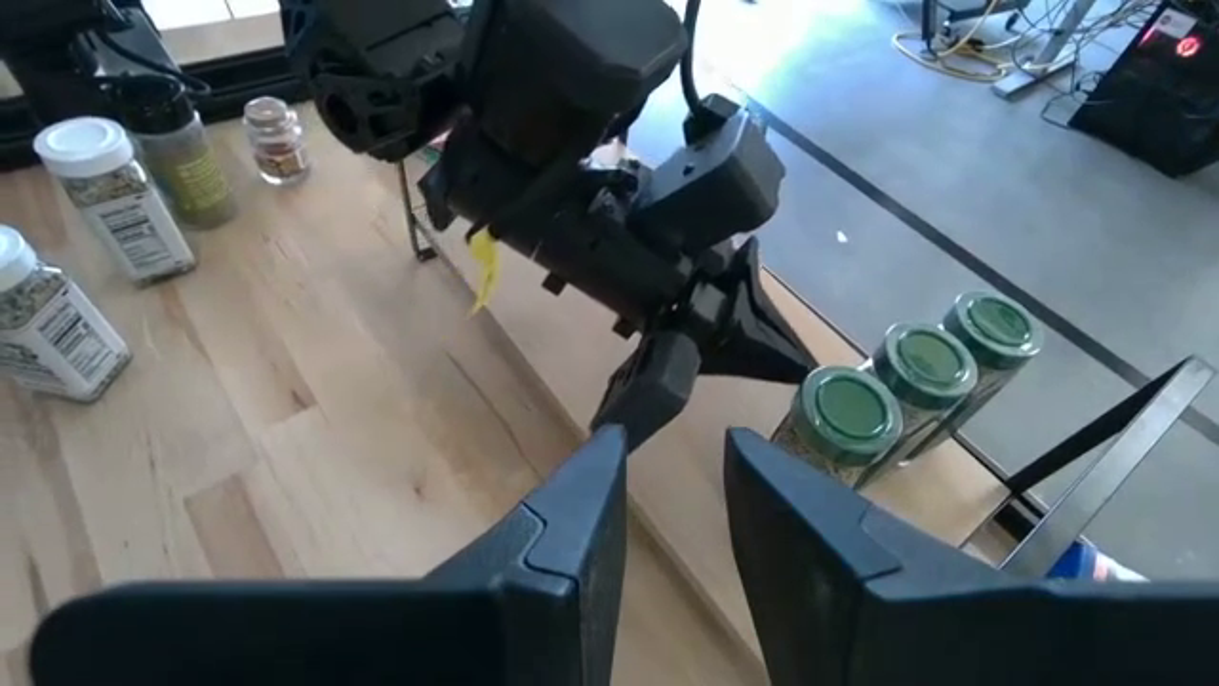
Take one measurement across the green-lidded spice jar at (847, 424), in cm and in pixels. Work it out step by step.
Real span ≈ 4.4 cm
Endpoints: (797, 394), (890, 449)
Span in pixels = √((890 − 797)² + (449 − 394)²) = 108 px
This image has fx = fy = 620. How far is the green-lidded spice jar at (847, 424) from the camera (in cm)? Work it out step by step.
Distance from the camera = focal length × real span ÷ span in pixels = 620 × 4.4 ÷ 108 = 25.3 cm
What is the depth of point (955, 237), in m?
1.966
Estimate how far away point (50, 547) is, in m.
0.327
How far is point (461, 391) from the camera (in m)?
0.421
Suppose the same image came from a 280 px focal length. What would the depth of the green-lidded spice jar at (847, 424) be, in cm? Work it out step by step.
Distance from the camera = focal length × real span ÷ span in pixels = 280 × 4.4 ÷ 108 = 11.4 cm
